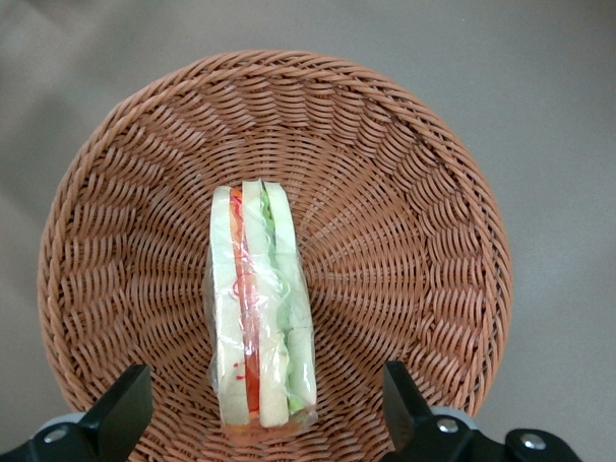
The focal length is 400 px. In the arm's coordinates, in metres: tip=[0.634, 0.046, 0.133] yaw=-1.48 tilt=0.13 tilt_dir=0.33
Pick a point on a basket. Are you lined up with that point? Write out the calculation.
Basket: at (403, 243)
Where the gripper would land: (270, 331)
Offset right in the picture ~ 0.087 m
Offset up in the picture ~ 0.033 m
Picture right, in the arm's axes = (cos(yaw), sin(yaw)) = (cos(-1.48), sin(-1.48)) = (0.091, -0.996)
Picture up, in the arm's axes = (-sin(yaw), cos(yaw)) = (0.996, 0.091)
Move = offset right * picture right + offset up * picture up = 0.087 * (0.091, -0.996) + 0.033 * (0.996, 0.091) = (0.041, -0.084) m
Goal = tip + move = (0.634, 0.046) + (0.041, -0.084) = (0.675, -0.038) m
Distance to move = sqrt(0.041**2 + (-0.084)**2) = 0.093 m
Lined up (within 0.02 m)? 0.093 >= 0.02, so no
